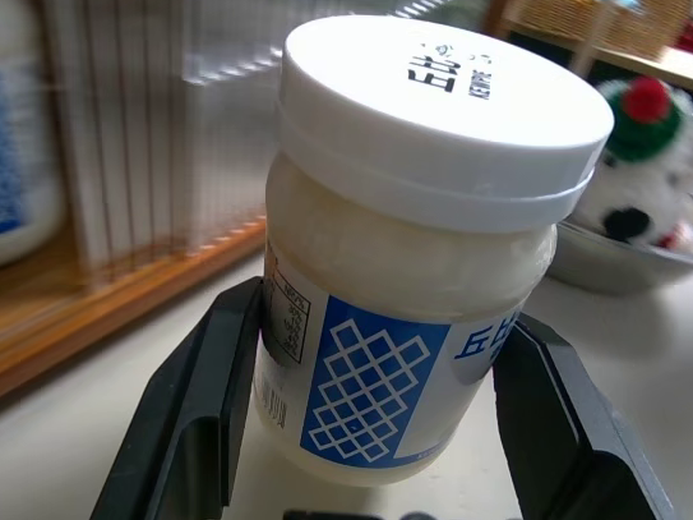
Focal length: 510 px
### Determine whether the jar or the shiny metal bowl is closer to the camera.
The nearer one is the jar.

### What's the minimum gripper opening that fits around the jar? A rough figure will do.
Approximately 46 mm.

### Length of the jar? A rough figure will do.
Around 97 mm, longest side.

